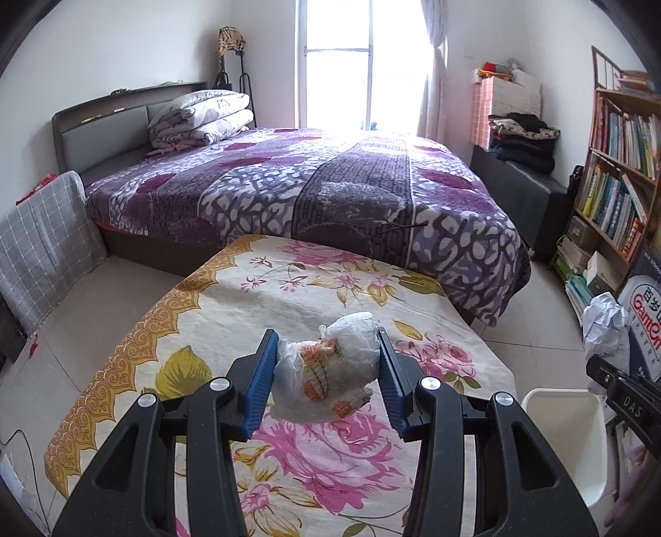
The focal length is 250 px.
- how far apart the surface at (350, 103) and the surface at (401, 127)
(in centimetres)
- approximately 56.2 centimetres
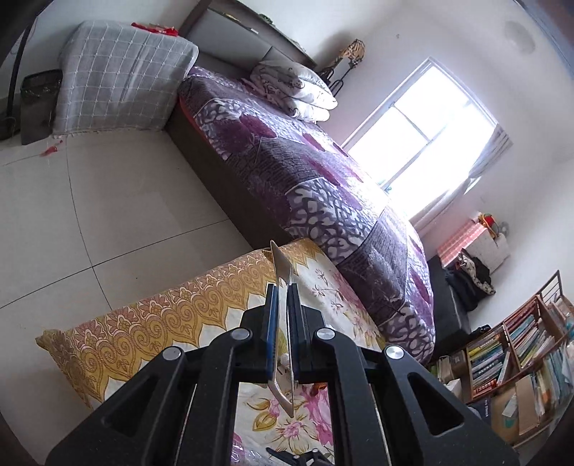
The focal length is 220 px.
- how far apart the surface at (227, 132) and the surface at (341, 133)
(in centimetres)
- approximately 211.9 centimetres
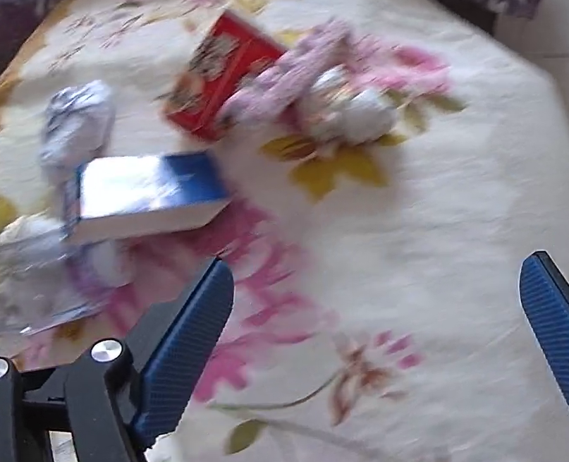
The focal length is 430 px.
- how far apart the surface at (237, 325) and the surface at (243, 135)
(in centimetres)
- approximately 13.1 centimetres
